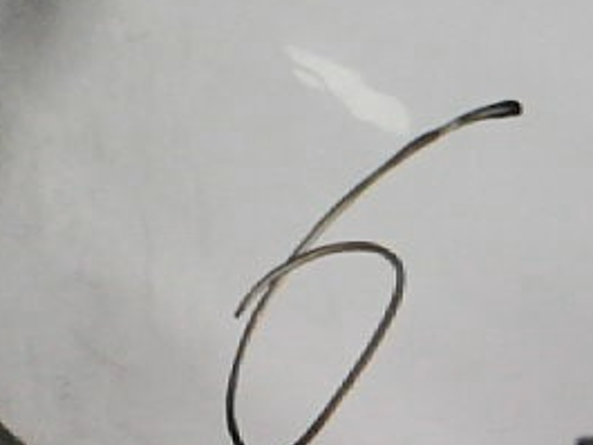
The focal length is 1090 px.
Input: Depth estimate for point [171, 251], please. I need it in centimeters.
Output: Its depth is about 30.9 centimeters.
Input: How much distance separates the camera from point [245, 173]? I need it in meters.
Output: Point [245, 173] sits about 0.296 meters away.
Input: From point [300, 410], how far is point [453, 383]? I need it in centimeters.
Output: 4.4 centimeters
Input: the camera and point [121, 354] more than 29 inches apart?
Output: no
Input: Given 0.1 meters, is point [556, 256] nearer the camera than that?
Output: no
